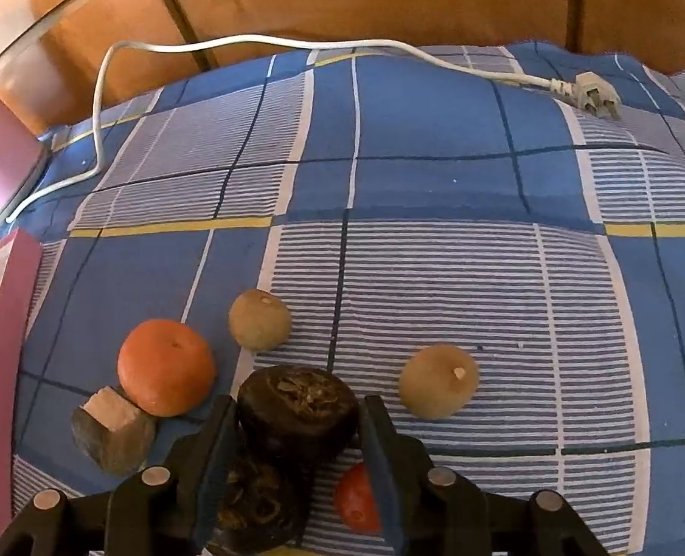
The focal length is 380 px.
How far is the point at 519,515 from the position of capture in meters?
0.066

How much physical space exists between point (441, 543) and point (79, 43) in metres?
0.519

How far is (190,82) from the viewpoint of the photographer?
0.316 metres

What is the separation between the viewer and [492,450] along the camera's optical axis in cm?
11.9

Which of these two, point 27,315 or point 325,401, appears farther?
point 27,315

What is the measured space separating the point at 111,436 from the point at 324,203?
0.152 meters

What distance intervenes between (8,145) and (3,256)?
16.0cm

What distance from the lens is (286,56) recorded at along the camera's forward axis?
0.285 meters

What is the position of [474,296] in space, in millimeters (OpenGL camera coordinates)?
(57, -7, -155)

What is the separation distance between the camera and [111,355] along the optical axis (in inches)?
6.54

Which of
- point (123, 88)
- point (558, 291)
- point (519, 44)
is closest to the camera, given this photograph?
point (558, 291)

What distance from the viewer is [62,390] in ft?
0.516

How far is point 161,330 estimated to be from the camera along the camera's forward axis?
0.133 m

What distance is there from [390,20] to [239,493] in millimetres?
373

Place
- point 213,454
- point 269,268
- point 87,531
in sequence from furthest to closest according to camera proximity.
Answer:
point 269,268
point 213,454
point 87,531

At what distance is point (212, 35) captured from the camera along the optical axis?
311 millimetres

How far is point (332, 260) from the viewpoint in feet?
0.581

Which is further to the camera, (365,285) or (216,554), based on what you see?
(365,285)

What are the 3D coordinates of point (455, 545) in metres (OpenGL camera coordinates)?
(0.023, -0.049, -0.054)

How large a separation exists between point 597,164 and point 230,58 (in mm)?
345

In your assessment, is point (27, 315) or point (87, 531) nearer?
point (87, 531)

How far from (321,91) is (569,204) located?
0.605 feet

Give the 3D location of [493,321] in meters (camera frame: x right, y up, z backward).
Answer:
(0.064, -0.017, -0.147)
